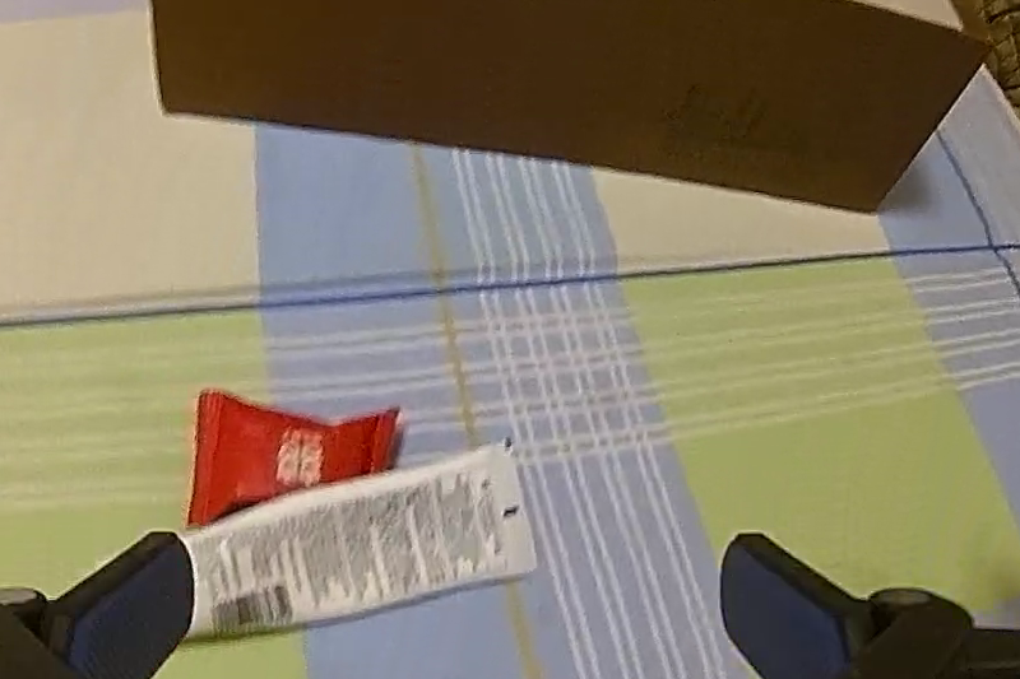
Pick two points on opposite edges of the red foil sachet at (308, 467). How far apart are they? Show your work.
Physical size ≈ 6.0 cm
Endpoints: (194, 457), (376, 474)
Size in pixels = √((376 - 194)² + (474 - 457)²) = 183 px
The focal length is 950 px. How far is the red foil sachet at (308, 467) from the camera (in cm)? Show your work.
Distance = focal length × physical size / size in pixels = 950 × 6.0 / 183 = 31.1 cm
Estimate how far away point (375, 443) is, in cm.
31.4
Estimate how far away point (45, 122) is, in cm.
38.3
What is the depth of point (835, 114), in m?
0.382
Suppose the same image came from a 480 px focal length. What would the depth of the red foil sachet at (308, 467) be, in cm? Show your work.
Distance = focal length × physical size / size in pixels = 480 × 6.0 / 183 = 15.7 cm
